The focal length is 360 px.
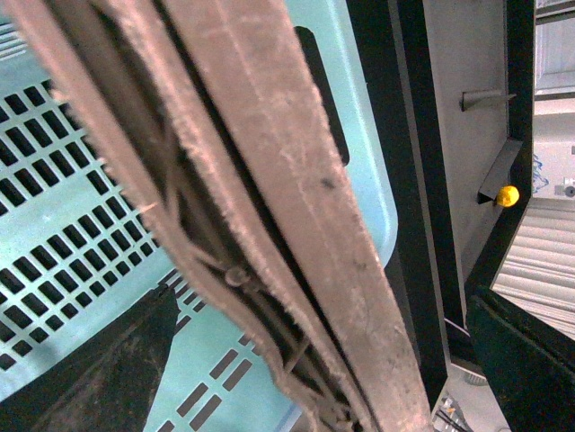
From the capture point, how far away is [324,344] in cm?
6.1

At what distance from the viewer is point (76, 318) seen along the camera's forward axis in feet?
1.03

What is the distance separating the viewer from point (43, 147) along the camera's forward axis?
0.918 feet

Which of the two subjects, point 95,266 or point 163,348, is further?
point 95,266

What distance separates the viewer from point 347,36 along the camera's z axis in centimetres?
22.9

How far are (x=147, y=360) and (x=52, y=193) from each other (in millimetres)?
265

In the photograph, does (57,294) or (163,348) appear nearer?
(163,348)

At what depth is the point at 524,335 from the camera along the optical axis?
77mm

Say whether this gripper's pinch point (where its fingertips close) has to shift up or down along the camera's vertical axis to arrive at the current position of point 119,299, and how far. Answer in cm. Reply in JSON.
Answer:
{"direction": "down", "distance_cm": 5.4}

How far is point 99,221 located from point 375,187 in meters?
0.24

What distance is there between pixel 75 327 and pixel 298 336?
0.32 metres

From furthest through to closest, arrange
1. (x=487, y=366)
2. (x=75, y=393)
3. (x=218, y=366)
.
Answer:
(x=218, y=366)
(x=487, y=366)
(x=75, y=393)

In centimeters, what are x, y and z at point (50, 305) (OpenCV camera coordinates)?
(-19.8, 7.2, 29.8)

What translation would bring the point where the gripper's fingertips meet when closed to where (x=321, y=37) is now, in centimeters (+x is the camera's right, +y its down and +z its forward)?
(1.2, -13.5, 12.1)

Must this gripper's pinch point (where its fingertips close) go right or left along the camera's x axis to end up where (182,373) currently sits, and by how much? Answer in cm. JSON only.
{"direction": "left", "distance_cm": 8.6}

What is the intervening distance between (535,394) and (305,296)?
0.06 m

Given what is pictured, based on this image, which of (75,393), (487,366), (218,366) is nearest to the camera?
(75,393)

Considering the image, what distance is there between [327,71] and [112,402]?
223 millimetres

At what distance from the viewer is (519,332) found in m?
0.08

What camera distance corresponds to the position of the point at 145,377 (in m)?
0.08

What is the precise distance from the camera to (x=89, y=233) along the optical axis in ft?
1.02

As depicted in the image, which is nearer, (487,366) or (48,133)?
(487,366)

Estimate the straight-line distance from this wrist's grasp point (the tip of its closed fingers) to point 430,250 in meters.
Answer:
0.66

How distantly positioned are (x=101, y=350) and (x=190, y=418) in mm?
198

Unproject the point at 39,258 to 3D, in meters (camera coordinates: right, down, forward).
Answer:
(-0.201, 0.032, 0.288)

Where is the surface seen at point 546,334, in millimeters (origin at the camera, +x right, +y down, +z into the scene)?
(56, 25, 77)

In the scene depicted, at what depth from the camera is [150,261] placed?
357 mm
